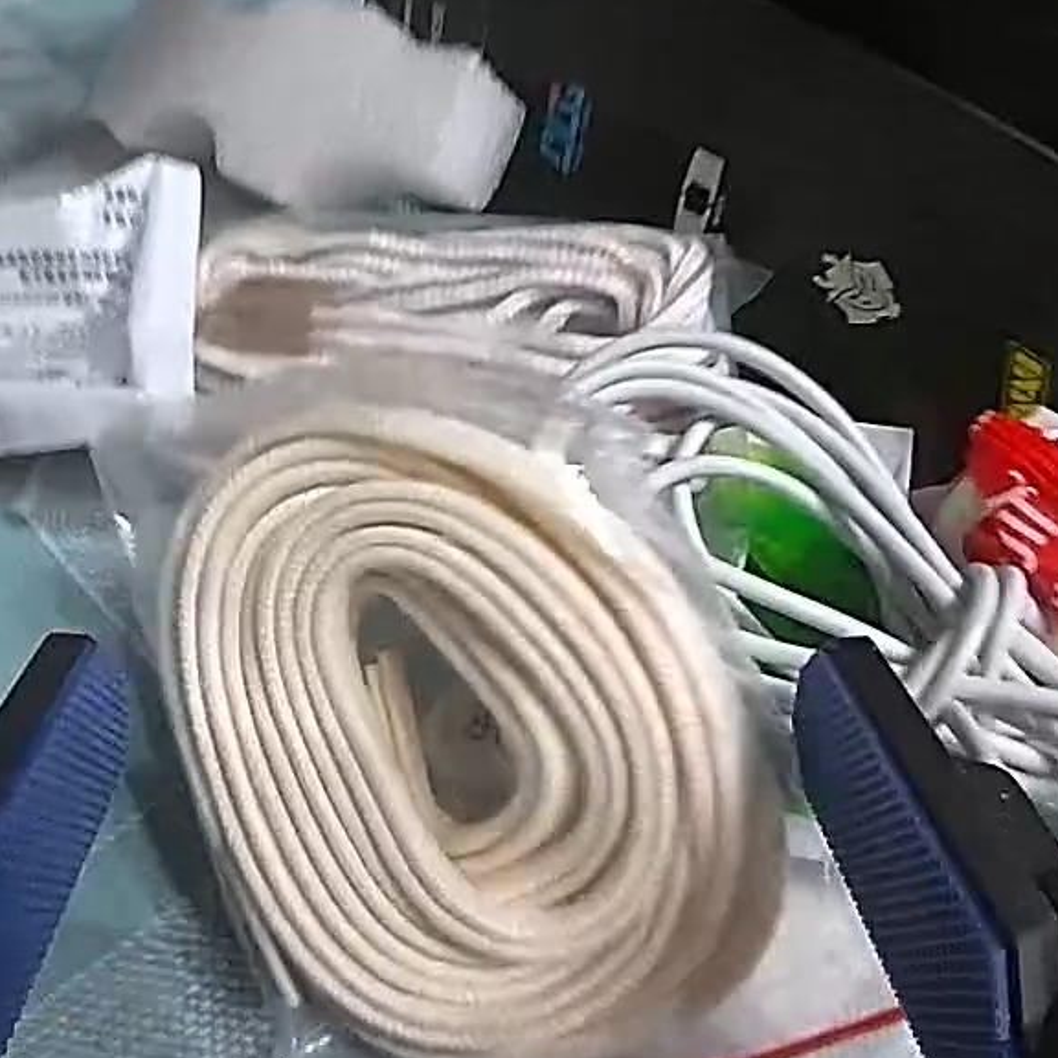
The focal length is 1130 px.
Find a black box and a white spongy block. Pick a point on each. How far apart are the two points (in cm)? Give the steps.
Black box: pixel (750, 22), depth ≈ 16.3 cm
White spongy block: pixel (311, 105), depth ≈ 19.4 cm
Gap in the image plane ≈ 7.1 cm
Depth gap = 19.4 - 16.3 = 3.1 cm
Straight-line distance = sqrt(gap in the image plane^2 + depth gap^2) = sqrt(7.1^2 + 3.1^2) = 7.7 cm
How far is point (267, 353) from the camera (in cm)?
16.4
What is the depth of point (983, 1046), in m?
0.063
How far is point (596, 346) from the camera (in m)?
0.160
